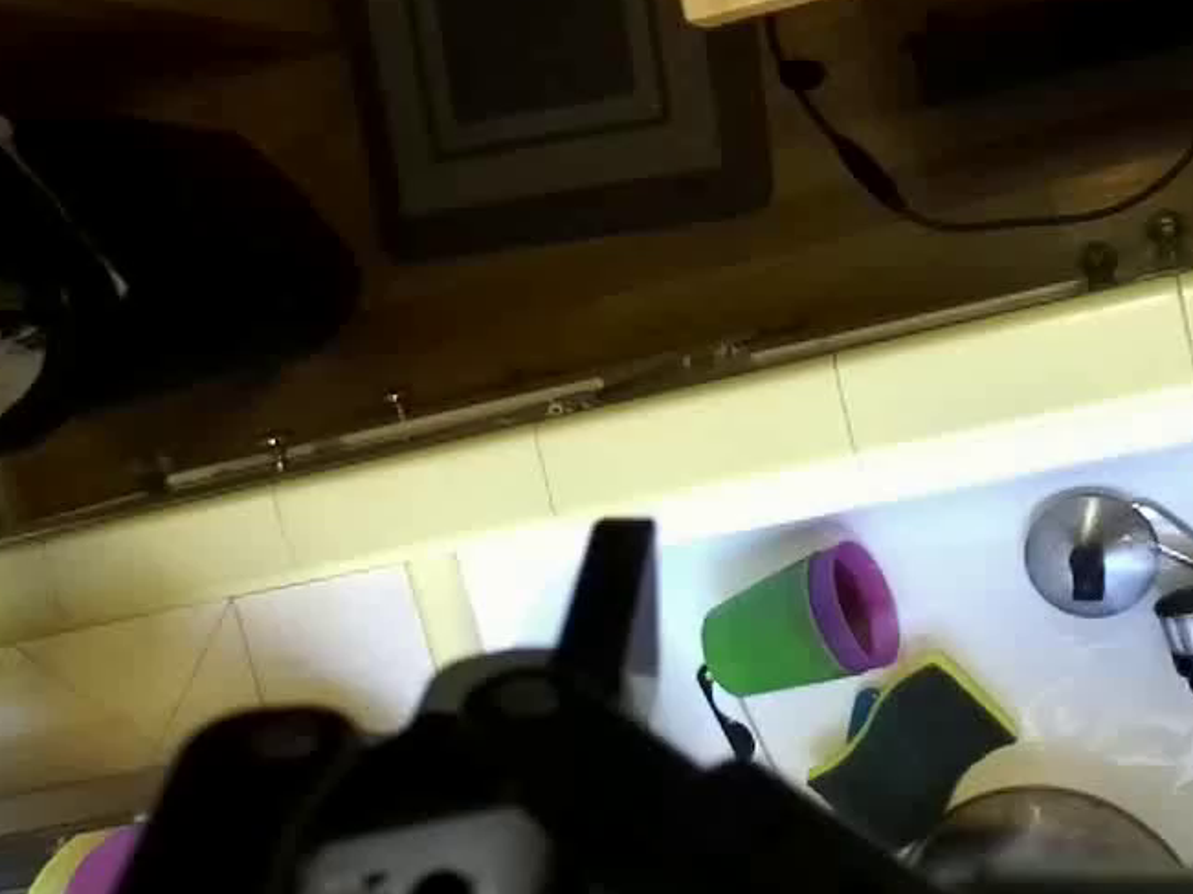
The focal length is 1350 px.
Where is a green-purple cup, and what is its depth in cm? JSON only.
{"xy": [804, 621], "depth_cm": 75.2}
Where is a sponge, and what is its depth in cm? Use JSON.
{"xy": [913, 751], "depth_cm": 81.0}
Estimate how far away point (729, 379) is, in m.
0.626
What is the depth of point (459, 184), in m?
1.610
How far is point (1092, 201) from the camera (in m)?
1.411
